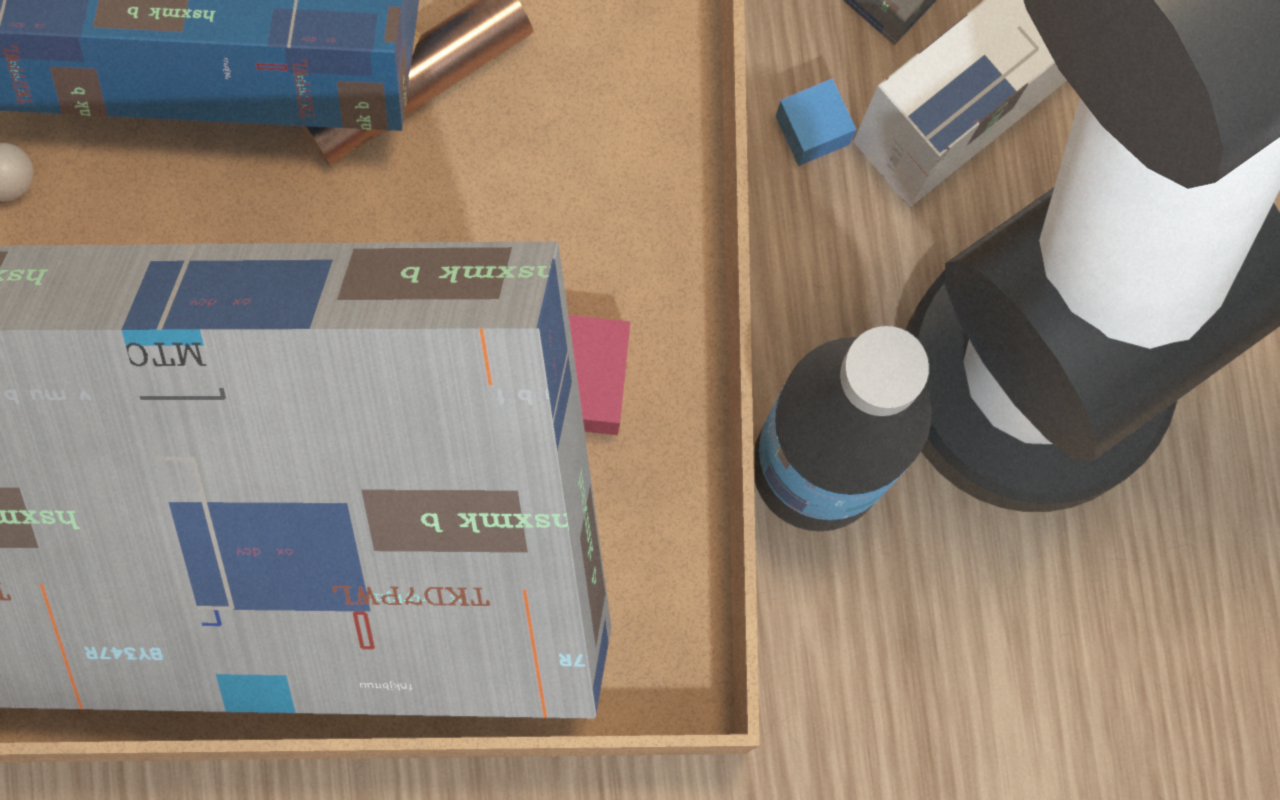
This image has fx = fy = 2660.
<question>How wide must the gripper open to fit around the block near (x=815, y=122) in cm? Round it.</question>
<answer>about 3 centimetres</answer>
<question>Estimate depth: the block near (x=815, y=122). Use cm. Round it.</question>
<answer>about 119 centimetres</answer>
